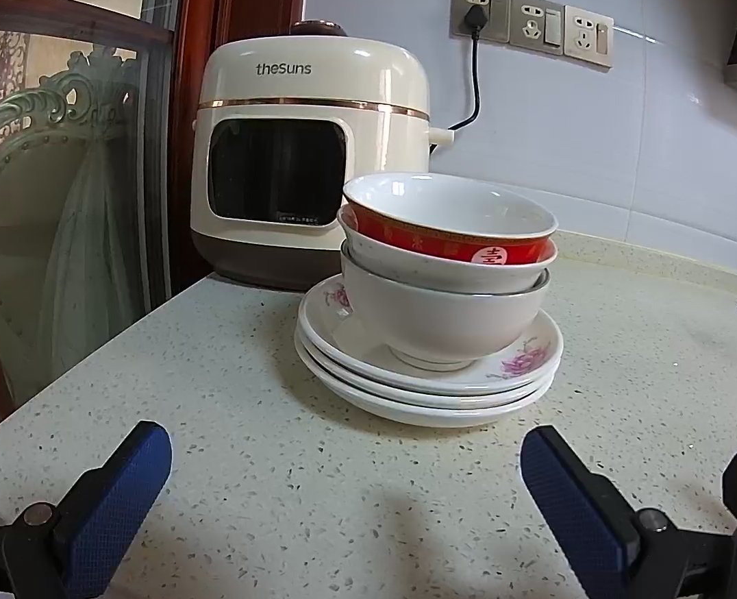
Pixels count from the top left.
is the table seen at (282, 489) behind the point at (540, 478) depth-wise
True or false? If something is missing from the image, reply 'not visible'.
True.
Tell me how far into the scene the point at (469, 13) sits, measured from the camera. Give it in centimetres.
49.8 cm.
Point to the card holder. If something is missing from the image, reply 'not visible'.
not visible
